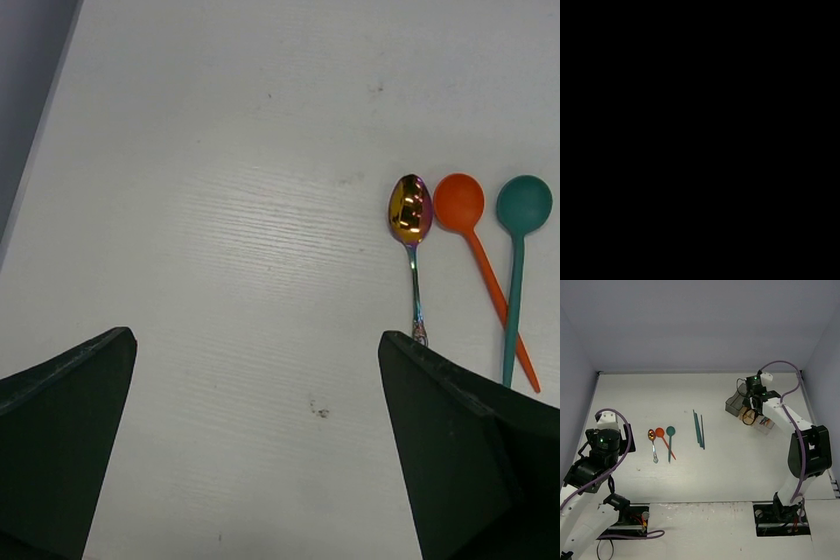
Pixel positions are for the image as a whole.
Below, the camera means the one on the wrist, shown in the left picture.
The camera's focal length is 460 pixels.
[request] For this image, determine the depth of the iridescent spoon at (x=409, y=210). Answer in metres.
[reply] 0.346 m
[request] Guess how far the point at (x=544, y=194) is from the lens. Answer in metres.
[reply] 0.347 m
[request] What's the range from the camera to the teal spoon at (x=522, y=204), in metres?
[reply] 0.349 m
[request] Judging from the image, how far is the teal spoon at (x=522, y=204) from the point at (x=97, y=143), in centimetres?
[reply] 35.1 cm
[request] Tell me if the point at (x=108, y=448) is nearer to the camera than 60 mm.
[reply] no
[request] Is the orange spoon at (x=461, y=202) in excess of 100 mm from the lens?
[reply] yes
